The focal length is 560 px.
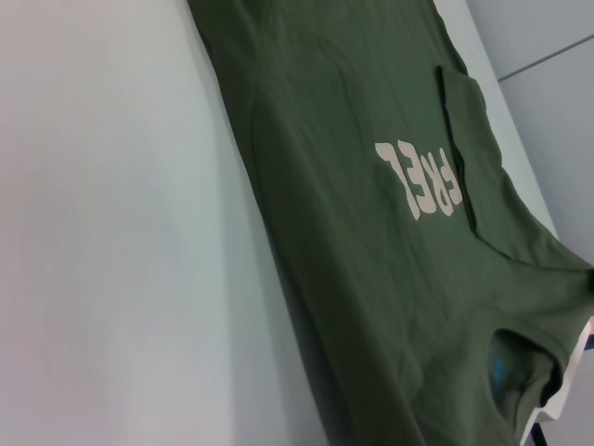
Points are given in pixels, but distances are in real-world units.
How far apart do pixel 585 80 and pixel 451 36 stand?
294 mm

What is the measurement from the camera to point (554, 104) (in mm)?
880

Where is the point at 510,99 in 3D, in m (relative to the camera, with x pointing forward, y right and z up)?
(0.911, 0.350, 0.204)

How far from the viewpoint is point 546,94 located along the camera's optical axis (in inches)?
34.78

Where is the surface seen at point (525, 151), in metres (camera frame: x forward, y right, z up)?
(0.906, 0.373, 0.120)

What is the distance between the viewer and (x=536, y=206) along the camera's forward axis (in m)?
0.758

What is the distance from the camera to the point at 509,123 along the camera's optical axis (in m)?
0.822

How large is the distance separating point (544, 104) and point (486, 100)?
206 millimetres

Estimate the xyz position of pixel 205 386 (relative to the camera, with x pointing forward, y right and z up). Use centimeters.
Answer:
(19.2, -2.9, -5.4)

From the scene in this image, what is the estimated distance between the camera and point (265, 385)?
0.708 ft

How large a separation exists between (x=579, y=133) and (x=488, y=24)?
225 millimetres

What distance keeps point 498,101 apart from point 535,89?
12.2 centimetres

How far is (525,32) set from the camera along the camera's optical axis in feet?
2.917

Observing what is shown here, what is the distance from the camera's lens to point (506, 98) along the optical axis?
2.997 feet

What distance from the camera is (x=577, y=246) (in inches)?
34.77

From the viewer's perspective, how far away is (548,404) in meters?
0.473
